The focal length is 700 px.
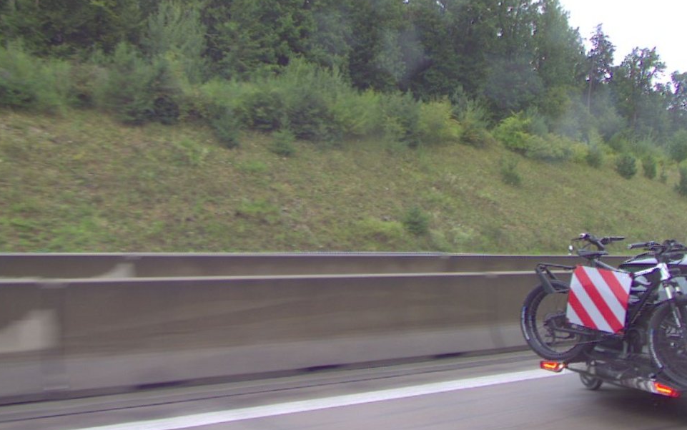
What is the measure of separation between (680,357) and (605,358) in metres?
0.49

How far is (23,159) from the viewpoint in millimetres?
31381

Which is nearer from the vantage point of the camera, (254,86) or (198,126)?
(198,126)

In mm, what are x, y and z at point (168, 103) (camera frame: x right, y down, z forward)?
(-10607, -6510, 41581)

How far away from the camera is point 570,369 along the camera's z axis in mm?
5008

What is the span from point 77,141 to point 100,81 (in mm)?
5726

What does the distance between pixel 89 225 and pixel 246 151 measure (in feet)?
45.4

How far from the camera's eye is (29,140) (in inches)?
1283

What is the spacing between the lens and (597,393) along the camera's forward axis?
16.5ft

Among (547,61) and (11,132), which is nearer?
(547,61)

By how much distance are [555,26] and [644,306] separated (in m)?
1.89

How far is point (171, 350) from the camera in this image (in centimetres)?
677

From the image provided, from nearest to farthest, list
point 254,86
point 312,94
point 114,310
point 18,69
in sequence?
point 114,310 < point 18,69 < point 254,86 < point 312,94

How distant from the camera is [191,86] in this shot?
43204mm

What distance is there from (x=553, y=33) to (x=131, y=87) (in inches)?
1442

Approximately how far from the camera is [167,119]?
41.3 meters

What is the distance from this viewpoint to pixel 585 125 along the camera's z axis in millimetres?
5081

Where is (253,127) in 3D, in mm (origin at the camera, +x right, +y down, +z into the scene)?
(-5914, -5450, 45359)

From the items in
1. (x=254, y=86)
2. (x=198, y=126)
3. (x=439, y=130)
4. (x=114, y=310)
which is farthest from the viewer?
(x=439, y=130)

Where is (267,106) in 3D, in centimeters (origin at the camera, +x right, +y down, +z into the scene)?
(-512, -682, 4634)

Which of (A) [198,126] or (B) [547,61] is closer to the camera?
(B) [547,61]

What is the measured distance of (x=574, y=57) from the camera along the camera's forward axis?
16.8 feet

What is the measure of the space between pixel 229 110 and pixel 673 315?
128 ft
